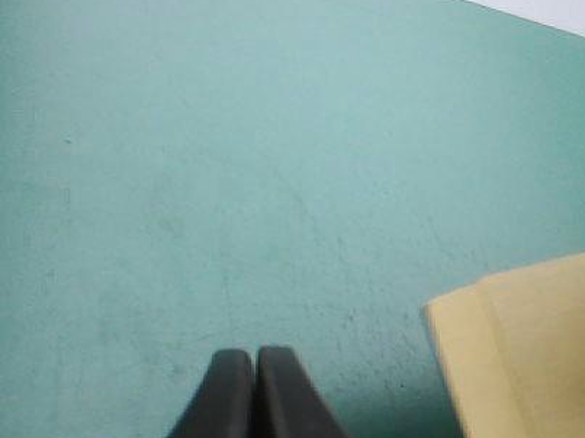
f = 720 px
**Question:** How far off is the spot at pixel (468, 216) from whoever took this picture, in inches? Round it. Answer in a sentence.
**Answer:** The depth of the spot at pixel (468, 216) is 21 inches.

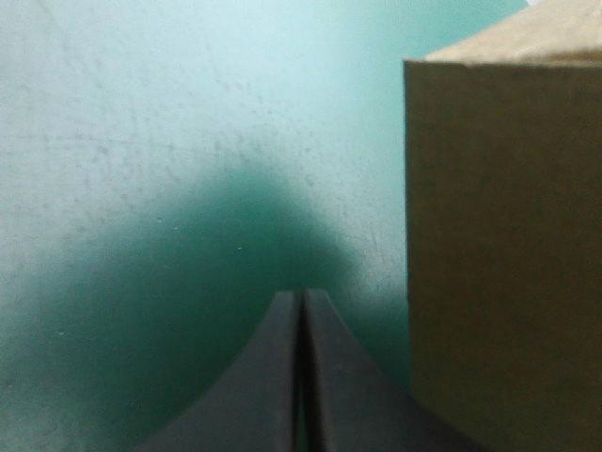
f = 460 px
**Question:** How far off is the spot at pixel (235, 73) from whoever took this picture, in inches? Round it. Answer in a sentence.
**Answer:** The depth of the spot at pixel (235, 73) is 14 inches.

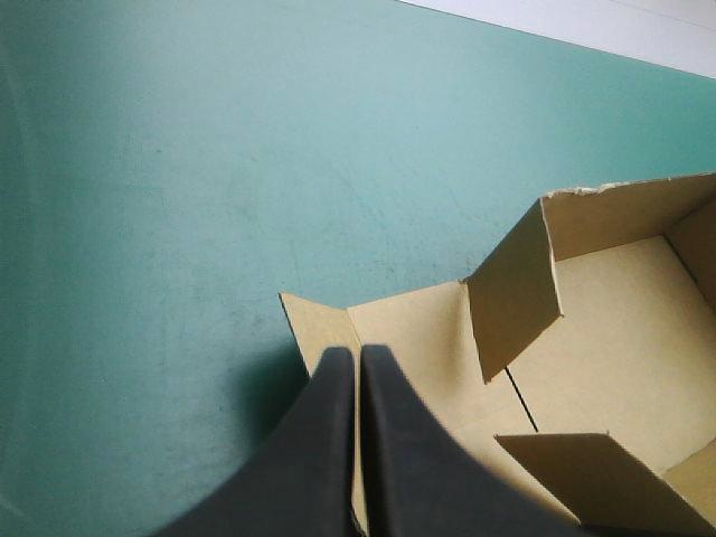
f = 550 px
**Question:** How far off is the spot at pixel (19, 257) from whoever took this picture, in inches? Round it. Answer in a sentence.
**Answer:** The depth of the spot at pixel (19, 257) is 13 inches.

